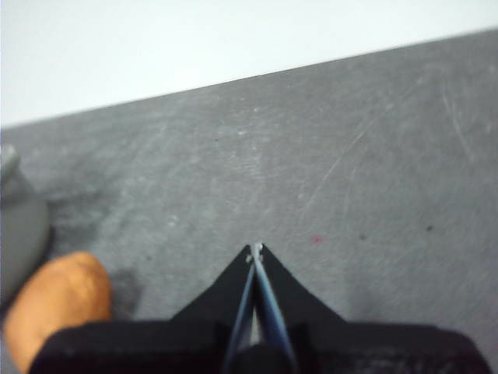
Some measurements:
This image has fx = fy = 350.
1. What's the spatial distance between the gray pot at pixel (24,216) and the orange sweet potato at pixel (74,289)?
approx 13.3 centimetres
